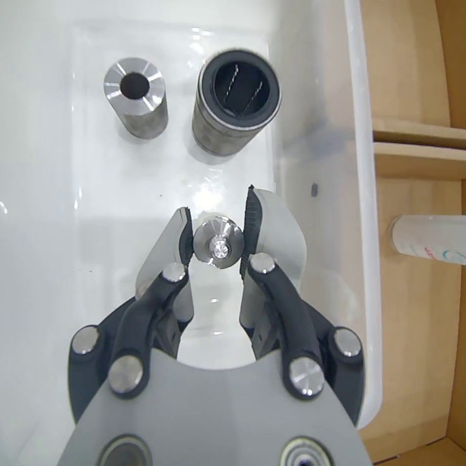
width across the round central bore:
19 millimeters.
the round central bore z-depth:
155 millimeters.
